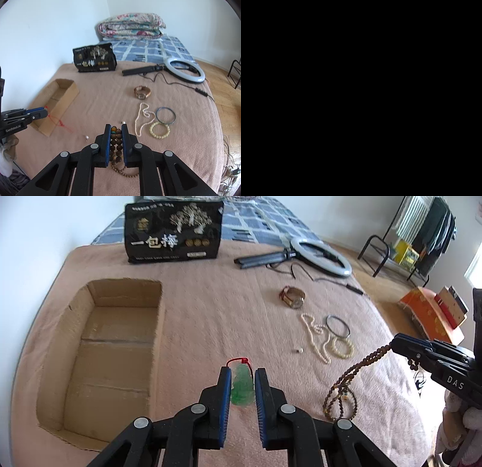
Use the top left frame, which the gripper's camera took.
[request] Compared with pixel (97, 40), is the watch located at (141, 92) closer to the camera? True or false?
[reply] True
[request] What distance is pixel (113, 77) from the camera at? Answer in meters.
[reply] Somewhere near 0.470 meters.
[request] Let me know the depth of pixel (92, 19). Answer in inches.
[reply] Close to 33.2 inches.
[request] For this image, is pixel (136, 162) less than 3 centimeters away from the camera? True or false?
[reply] False
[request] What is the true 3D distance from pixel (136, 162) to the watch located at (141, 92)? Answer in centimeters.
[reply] Estimated: 32.2 centimeters.
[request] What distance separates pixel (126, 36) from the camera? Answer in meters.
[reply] Somewhere near 0.955 meters.
